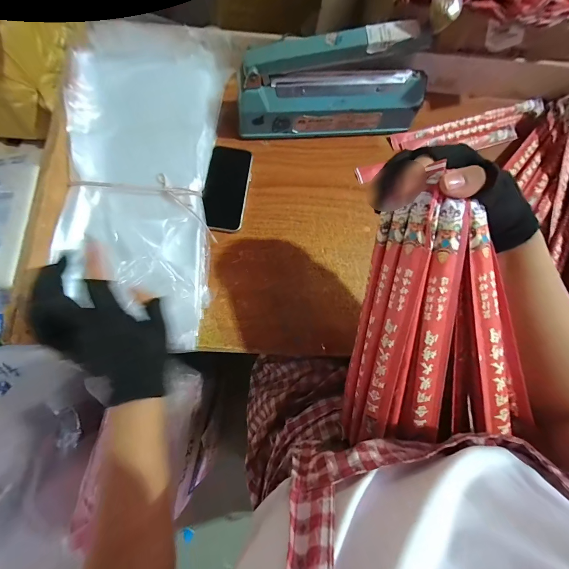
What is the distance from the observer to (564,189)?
1.557 feet

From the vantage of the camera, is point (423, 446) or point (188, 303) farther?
point (188, 303)

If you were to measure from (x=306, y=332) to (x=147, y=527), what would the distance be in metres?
0.292

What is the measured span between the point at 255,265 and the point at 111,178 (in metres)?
0.263

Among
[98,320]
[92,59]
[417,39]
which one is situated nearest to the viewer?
[98,320]

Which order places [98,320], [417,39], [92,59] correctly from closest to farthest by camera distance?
[98,320], [417,39], [92,59]

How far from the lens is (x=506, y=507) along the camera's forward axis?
18.6 cm

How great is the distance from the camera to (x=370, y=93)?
17.65 inches

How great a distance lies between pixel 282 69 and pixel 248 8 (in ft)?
1.603

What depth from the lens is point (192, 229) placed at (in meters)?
0.435

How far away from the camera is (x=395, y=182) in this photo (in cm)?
24.2

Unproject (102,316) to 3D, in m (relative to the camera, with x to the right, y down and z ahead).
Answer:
(-0.173, 0.030, 0.268)

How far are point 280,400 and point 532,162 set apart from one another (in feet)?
1.944

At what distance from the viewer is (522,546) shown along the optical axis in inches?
6.51

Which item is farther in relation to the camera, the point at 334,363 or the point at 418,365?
the point at 334,363

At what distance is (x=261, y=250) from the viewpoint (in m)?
0.474

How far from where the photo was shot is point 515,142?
51.3 centimetres

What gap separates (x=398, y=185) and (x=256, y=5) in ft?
2.560

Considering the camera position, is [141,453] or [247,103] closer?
[141,453]

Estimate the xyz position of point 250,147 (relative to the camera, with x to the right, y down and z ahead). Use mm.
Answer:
(-59, -238, 491)

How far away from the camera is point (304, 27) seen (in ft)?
2.311

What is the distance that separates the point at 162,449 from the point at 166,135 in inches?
18.00

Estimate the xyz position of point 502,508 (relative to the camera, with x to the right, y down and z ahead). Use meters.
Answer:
(0.144, 0.148, 0.186)
